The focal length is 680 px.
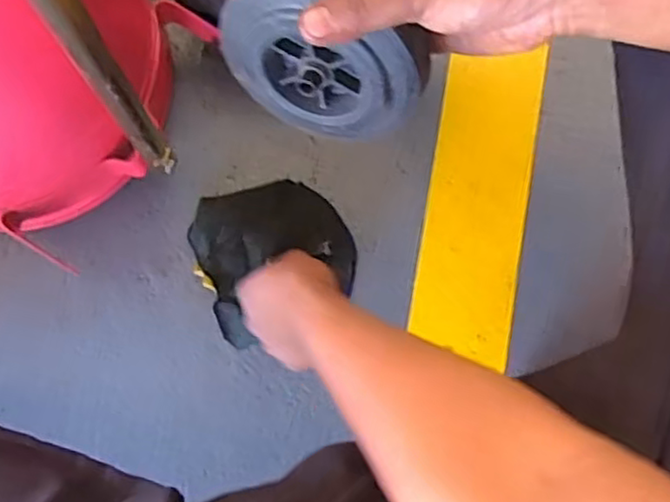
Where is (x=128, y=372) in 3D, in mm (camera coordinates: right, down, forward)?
(-195, 114, 634)

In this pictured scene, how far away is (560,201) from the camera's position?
68.7cm

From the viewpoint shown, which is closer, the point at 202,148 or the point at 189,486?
the point at 189,486

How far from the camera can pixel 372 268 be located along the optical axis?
0.680 meters

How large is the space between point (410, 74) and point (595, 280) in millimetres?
363

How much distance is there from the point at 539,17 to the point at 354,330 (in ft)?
0.644

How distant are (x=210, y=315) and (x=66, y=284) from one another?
0.143m

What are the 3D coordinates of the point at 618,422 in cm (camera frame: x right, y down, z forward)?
(15.3, 9.3, 37.2)

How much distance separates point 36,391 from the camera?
2.017ft

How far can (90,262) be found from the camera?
0.658 metres

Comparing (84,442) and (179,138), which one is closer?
(84,442)

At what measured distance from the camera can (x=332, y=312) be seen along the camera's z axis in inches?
16.85

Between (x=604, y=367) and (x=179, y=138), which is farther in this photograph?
(x=179, y=138)

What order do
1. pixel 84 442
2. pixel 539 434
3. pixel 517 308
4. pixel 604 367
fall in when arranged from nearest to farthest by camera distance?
1. pixel 539 434
2. pixel 604 367
3. pixel 84 442
4. pixel 517 308

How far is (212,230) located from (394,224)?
18.3 cm

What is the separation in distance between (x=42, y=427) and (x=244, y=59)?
0.408m

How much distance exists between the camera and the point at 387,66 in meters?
0.367

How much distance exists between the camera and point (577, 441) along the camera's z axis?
28.2 cm

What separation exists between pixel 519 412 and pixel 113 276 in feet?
1.513

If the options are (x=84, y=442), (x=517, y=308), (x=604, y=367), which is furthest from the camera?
(x=517, y=308)

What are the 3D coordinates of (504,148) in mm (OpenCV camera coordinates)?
(174, -105, 704)

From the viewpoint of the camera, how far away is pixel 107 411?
2.054 ft

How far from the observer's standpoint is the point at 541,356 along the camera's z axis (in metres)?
0.649
